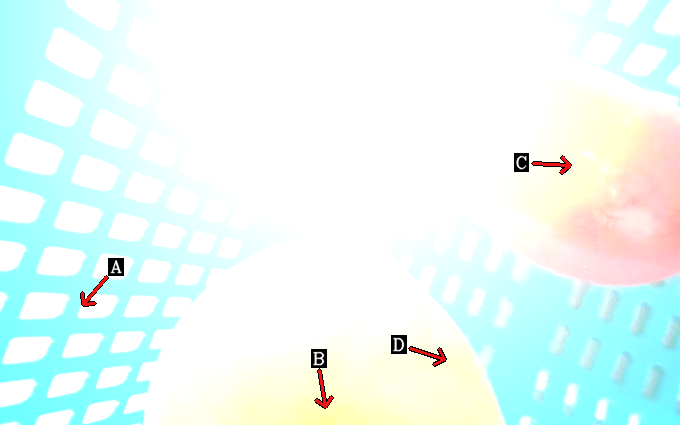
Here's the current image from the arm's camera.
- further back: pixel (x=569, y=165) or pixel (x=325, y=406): Pixel (x=569, y=165).
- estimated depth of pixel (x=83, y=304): 106 mm.
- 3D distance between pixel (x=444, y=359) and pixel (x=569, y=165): 54 mm.
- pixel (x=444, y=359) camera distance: 74 mm.
